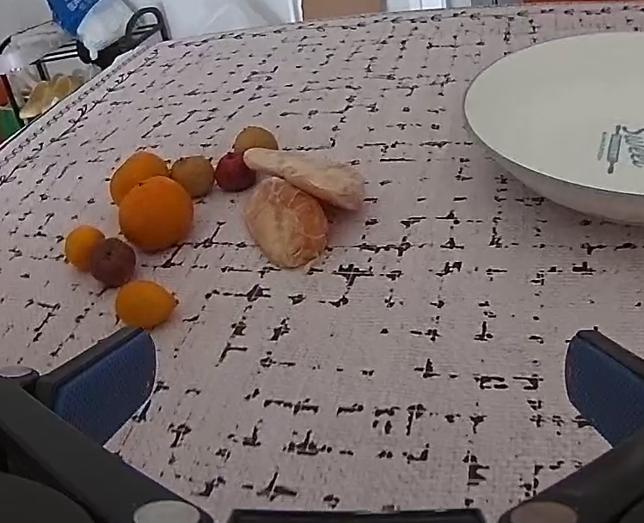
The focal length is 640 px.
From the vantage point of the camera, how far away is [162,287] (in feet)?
0.999

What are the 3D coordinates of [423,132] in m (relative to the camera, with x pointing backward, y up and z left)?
(-0.400, 0.082, -0.064)

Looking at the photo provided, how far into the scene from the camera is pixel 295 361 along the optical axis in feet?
0.878

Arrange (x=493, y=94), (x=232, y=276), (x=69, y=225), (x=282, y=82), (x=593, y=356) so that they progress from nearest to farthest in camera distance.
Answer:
(x=593, y=356) → (x=232, y=276) → (x=493, y=94) → (x=69, y=225) → (x=282, y=82)

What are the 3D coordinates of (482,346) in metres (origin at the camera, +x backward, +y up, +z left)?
(-0.253, -0.035, -0.064)

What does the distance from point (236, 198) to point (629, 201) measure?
227 mm

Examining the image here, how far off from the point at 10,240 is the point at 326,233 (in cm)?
22.3

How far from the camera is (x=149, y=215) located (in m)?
0.341

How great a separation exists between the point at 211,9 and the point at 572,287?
1926 mm

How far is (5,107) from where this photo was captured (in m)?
2.185

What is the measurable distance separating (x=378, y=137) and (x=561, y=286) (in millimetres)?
179

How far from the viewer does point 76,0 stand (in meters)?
1.836

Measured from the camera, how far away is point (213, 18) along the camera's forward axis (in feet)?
6.438

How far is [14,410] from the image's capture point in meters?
0.080

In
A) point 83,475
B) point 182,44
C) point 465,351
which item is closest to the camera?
point 83,475

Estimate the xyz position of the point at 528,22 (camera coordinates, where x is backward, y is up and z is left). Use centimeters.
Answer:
(-53.0, 21.3, -18.6)

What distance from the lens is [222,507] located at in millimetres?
216

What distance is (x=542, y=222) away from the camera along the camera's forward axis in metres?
0.308

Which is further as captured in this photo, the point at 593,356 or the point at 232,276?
the point at 232,276

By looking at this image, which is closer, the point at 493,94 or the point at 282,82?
the point at 493,94

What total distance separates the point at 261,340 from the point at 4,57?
7.143 ft

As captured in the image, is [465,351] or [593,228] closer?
[465,351]

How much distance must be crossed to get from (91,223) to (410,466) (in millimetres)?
270
